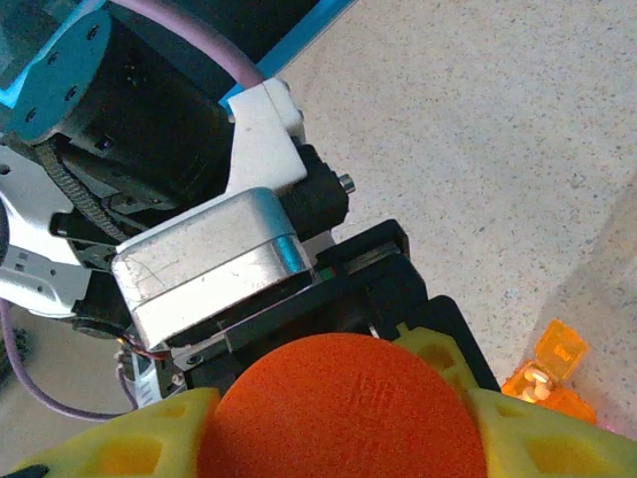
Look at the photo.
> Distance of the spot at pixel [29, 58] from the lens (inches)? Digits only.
23.5
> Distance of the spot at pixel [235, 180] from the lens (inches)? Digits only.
4.5
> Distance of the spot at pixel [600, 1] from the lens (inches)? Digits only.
16.1
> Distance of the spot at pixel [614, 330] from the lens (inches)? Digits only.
12.1
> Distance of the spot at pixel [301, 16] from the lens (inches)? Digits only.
27.3
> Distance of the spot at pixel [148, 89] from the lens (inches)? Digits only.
6.5
